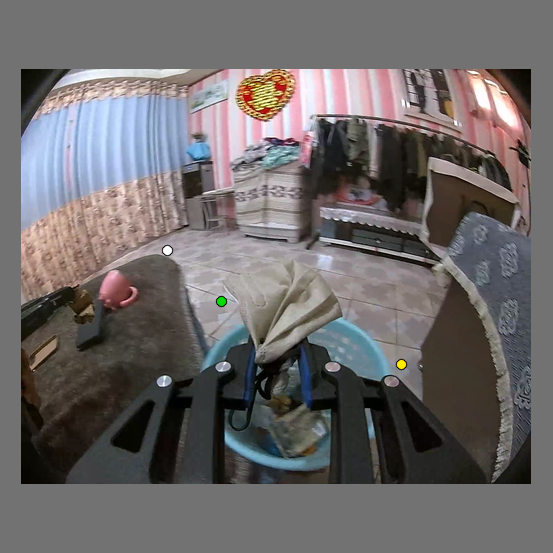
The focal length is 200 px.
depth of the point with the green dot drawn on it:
1.19 m.
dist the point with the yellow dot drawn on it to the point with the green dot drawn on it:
1.07 m.
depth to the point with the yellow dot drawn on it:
0.71 m.
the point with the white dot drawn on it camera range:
2.06 m.
